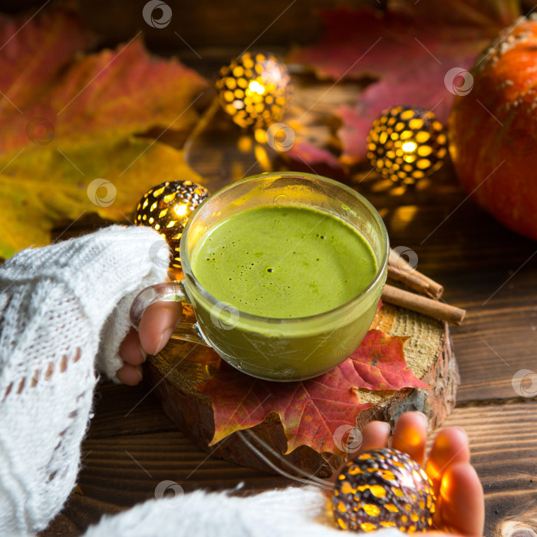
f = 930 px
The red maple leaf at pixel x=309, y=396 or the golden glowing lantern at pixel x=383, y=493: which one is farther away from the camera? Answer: the red maple leaf
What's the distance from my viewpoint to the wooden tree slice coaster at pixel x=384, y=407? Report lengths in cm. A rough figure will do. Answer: 45 centimetres
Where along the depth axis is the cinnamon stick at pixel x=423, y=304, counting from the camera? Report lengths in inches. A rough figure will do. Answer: 19 inches
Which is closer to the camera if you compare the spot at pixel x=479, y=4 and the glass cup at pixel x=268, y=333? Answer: the glass cup at pixel x=268, y=333
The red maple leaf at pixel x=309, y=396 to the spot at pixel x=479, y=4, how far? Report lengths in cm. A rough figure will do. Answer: 34 centimetres
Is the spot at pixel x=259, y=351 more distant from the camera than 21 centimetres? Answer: yes
